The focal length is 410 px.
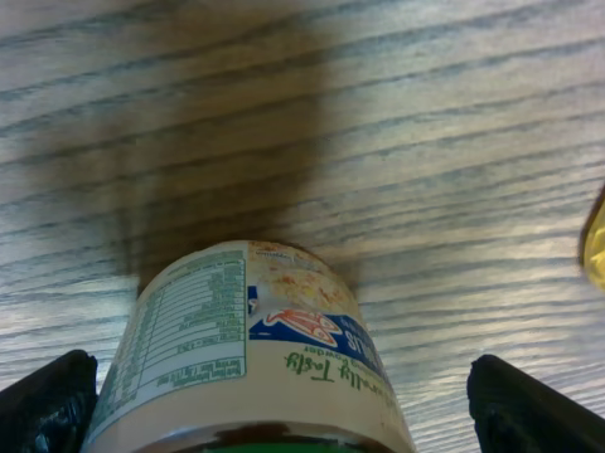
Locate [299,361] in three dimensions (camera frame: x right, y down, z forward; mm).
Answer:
(-1, 23, 71)

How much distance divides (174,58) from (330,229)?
0.191 ft

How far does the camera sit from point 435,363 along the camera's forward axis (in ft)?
0.48

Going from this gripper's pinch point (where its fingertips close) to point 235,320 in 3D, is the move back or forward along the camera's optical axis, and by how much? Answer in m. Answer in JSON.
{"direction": "back", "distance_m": 0.017}

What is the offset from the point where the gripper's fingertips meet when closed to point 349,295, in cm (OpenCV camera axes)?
(1.5, -1.6, 1.7)

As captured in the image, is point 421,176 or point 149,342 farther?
point 421,176

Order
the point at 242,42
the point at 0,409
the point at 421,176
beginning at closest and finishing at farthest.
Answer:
the point at 0,409 → the point at 242,42 → the point at 421,176

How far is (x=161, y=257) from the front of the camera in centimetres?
11.1

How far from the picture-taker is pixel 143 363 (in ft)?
0.24

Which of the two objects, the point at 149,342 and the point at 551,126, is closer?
the point at 149,342

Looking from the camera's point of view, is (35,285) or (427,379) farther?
(427,379)

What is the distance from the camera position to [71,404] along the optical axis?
0.08 m

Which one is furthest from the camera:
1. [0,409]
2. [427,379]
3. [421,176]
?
[427,379]

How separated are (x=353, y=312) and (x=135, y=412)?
5.2 cm

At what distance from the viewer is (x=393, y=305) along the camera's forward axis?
130mm

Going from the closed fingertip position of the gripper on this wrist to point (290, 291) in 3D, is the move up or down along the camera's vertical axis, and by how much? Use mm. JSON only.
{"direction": "up", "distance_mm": 20}

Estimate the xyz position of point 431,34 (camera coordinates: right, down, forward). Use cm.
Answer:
(3.0, -4.4, 9.4)

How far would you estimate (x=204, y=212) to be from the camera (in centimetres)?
10.7

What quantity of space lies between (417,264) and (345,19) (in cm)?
7.1

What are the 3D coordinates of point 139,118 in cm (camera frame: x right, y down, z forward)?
(-3.8, -2.5, 9.4)

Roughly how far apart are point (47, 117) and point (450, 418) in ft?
0.55

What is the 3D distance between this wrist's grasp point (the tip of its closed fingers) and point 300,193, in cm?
4.5

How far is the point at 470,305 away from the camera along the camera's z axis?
13.5cm

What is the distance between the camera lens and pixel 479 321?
0.14m

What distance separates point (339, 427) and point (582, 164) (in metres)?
0.10

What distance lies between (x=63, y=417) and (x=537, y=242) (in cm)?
13.3

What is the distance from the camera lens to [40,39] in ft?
0.27
